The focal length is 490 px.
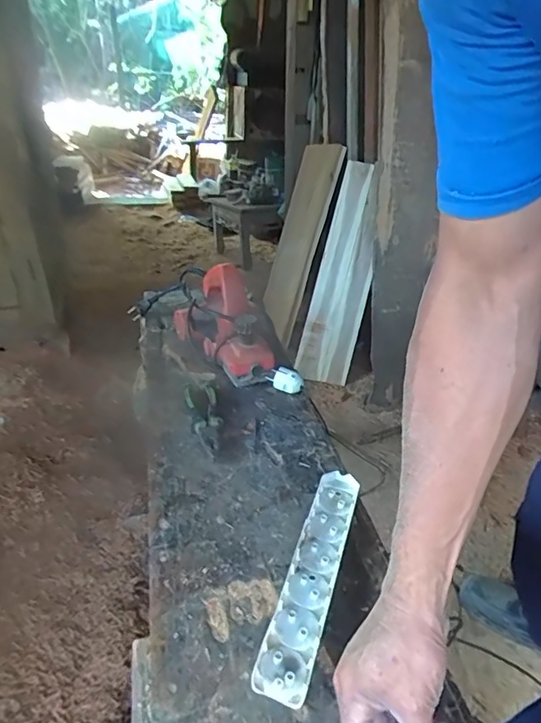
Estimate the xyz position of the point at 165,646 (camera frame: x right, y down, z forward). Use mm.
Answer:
(-95, 257, 442)

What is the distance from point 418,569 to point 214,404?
44.3cm

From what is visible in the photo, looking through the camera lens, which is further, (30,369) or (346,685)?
(30,369)

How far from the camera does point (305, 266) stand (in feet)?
5.681

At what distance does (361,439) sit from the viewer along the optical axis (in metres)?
1.498

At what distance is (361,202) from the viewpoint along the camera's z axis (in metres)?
1.573

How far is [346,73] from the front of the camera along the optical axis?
1.591 m

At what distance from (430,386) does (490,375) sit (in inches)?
1.63

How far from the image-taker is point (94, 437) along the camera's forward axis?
4.213 feet

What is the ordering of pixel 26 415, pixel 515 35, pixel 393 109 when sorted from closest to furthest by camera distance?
pixel 515 35, pixel 26 415, pixel 393 109

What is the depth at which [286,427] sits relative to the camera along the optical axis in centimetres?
72.7

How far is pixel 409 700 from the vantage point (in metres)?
0.330

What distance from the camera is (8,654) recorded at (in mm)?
701

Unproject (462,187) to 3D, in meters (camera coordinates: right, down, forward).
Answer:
(0.118, -0.107, 0.300)

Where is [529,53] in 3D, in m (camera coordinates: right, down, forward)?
(0.129, -0.152, 0.242)

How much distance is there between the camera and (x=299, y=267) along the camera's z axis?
1737 millimetres

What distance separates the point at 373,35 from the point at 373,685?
1.710 meters

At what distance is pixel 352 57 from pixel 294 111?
0.414 metres

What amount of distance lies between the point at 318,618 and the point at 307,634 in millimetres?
22

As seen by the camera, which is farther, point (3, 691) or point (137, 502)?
point (137, 502)

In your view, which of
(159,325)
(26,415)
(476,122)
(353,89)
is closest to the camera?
(476,122)

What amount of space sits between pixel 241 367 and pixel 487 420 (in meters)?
0.498

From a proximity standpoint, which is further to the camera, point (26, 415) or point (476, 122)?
point (26, 415)
